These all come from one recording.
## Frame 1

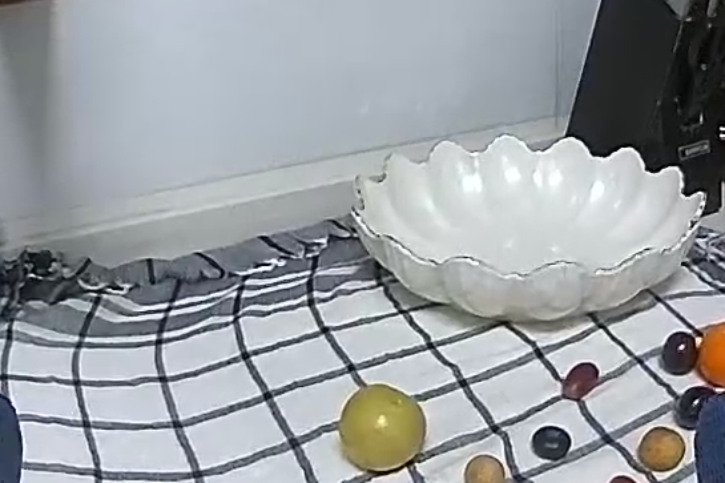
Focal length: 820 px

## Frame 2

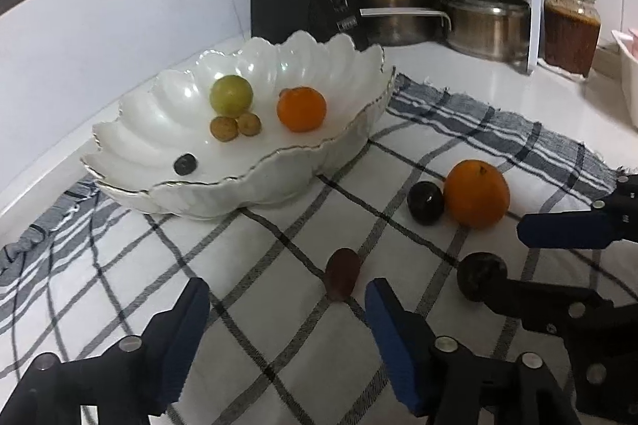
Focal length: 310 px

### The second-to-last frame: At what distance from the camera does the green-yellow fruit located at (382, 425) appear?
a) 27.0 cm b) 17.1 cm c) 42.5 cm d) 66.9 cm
c

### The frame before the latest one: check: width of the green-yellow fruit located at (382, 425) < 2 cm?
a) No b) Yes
a

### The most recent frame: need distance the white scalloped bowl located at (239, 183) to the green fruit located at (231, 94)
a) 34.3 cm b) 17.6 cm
b

